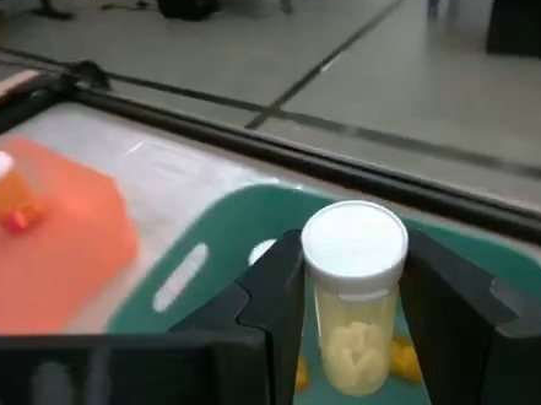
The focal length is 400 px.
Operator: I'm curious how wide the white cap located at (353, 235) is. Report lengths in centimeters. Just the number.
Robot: 2.3
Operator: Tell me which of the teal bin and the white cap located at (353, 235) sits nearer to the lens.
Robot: white cap
